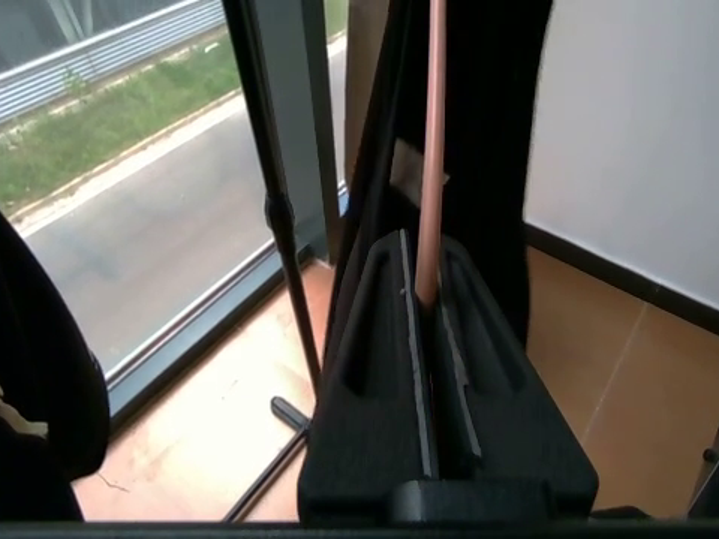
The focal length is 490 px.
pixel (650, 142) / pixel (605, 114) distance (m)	0.13
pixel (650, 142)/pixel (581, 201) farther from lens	pixel (581, 201)
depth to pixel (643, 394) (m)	1.28
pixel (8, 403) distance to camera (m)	0.39
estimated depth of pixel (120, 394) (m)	1.23
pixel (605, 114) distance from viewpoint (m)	1.16
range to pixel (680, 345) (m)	1.38
